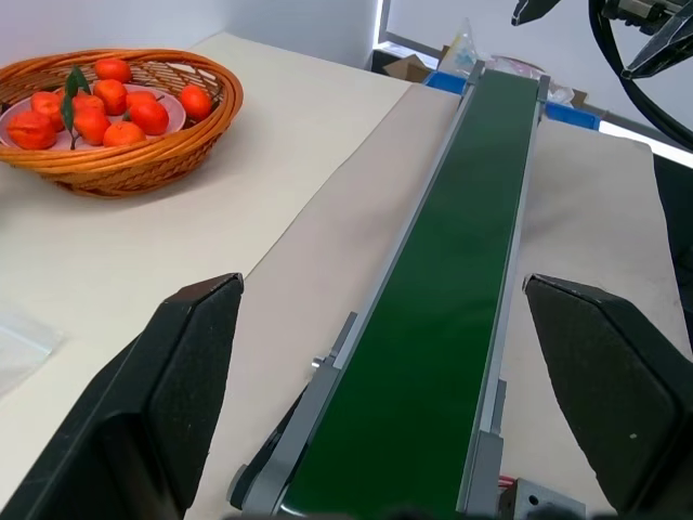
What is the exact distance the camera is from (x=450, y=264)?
30.8cm

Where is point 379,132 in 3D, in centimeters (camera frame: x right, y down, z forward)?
(4.6, -17.7, 57.5)

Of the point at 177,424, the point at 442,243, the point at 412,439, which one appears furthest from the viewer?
the point at 442,243

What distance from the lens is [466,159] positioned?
0.413 meters

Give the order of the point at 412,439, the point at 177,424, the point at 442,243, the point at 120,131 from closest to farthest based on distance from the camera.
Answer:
1. the point at 177,424
2. the point at 412,439
3. the point at 442,243
4. the point at 120,131

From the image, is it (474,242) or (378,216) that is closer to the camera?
(474,242)

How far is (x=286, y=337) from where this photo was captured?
1.097 ft

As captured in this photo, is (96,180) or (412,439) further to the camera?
(96,180)

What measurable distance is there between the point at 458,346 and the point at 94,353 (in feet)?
0.836

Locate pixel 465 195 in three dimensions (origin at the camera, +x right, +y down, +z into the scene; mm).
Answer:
(104, -59, 370)

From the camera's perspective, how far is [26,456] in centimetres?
25.5

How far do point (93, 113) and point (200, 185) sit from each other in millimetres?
128

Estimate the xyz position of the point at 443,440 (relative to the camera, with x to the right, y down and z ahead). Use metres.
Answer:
(0.050, 0.090, 0.216)

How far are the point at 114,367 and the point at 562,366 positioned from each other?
8.4cm

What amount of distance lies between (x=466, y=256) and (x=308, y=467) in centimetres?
18.7

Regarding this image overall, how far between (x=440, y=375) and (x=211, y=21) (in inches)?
30.85

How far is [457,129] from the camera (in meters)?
0.459

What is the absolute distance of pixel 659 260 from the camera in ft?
1.432

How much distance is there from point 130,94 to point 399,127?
338mm

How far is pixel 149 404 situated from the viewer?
5.9cm

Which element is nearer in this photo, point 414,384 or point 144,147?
point 414,384

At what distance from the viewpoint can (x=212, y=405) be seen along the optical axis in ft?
0.267

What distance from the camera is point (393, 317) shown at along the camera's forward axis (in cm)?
27.0
